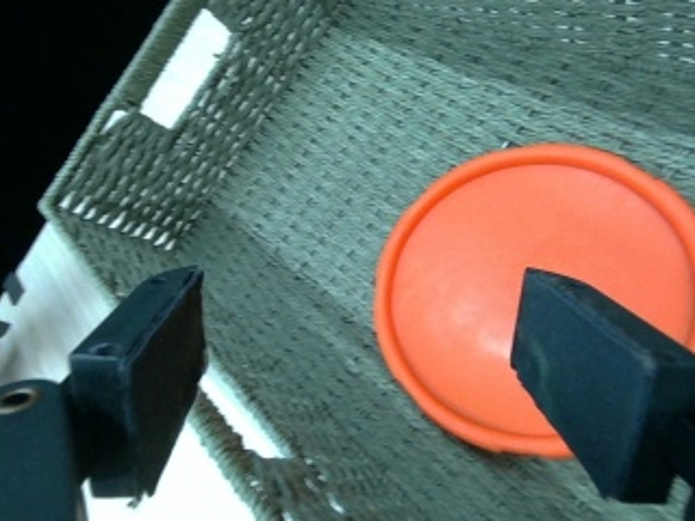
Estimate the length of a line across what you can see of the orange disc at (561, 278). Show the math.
Actual size: about 14.7 cm
Opposite edges: (402, 384), (681, 200)
Apparent size = sqrt((681 - 402)^2 + (384 - 200)^2) = 334 px
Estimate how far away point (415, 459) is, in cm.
24.6
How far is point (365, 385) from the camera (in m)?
0.273
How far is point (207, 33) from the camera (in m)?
0.477
